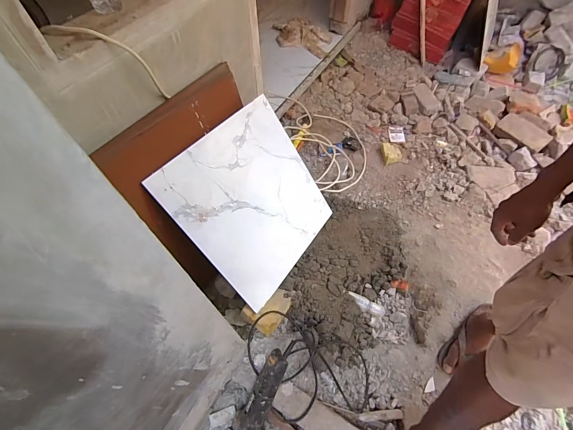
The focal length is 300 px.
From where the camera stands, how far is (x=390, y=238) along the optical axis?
1.077 meters

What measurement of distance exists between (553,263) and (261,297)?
695 mm

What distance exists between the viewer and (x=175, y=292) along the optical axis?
34.2cm

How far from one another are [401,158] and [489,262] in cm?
52.9

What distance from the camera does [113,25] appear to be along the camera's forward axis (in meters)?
0.605

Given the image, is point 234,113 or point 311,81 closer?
point 234,113

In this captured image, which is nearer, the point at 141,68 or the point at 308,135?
the point at 141,68

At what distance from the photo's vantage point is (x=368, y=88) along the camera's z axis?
154.1 cm

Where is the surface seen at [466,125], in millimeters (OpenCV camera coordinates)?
(839, -418, 1386)

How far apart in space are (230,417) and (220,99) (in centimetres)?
85.9

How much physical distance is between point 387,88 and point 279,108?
0.630m

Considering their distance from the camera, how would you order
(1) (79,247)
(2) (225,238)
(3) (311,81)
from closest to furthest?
1. (1) (79,247)
2. (2) (225,238)
3. (3) (311,81)

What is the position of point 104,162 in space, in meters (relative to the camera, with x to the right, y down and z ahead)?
(-0.426, -0.122, 0.693)

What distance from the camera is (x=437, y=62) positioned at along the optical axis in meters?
1.658

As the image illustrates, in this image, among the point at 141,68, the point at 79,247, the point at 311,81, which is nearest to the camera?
the point at 79,247

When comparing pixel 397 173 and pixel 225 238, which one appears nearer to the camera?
pixel 225 238

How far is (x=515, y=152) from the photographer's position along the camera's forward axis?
131.1 centimetres

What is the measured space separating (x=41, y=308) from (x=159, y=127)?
2.117ft

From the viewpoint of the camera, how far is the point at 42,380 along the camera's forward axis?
22.6 centimetres

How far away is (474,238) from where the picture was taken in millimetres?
1068

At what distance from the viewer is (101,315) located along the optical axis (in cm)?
25.0

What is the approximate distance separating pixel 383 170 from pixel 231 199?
72.2cm

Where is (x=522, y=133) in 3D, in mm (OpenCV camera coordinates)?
(1052, -362, 1322)
